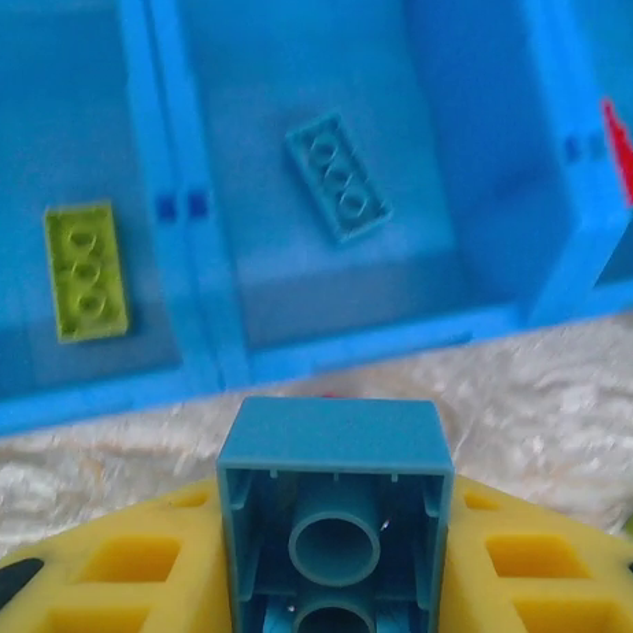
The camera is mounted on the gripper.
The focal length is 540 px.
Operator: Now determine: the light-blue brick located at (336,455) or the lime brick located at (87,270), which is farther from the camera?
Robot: lime brick
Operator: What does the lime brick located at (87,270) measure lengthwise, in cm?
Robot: 6.5
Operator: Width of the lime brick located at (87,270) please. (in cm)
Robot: 3.3
